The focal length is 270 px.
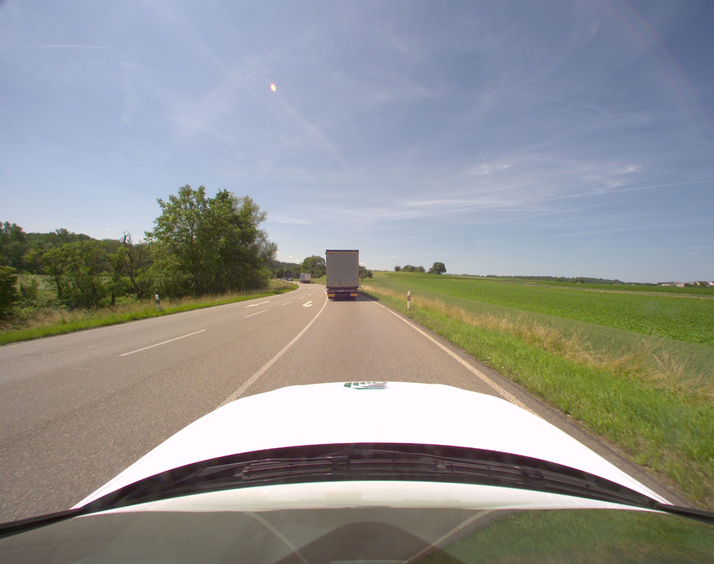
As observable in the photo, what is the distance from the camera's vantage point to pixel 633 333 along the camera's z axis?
45.2ft

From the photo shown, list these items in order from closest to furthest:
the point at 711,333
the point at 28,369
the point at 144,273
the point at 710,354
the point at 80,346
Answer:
the point at 28,369 < the point at 80,346 < the point at 710,354 < the point at 711,333 < the point at 144,273

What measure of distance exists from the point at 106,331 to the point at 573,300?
52.0 metres

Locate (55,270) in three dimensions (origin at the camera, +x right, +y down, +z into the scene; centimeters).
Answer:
(-1871, -59, 1633)

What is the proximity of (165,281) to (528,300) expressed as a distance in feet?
140

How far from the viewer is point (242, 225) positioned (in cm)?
3422

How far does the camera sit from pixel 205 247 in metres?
29.9

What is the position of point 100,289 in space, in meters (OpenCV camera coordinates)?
(-17.96, 0.63, 18.34)

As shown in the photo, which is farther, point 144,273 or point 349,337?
point 144,273

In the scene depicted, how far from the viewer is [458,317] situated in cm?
1068

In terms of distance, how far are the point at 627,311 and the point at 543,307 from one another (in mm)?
7094

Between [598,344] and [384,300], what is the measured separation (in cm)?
1284

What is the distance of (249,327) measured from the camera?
30.0 feet

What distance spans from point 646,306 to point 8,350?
161ft

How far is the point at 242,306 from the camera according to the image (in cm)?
1706

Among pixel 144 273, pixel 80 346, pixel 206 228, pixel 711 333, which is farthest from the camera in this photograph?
pixel 206 228

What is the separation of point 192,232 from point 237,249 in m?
4.82

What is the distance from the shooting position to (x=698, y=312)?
1051 inches

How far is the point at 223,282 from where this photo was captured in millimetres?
33127

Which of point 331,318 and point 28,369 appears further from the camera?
point 331,318

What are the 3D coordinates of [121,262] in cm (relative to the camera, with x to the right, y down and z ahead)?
(-1635, -119, 1819)

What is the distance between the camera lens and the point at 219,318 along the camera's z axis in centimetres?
1171

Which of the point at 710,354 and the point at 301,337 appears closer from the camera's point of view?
the point at 301,337
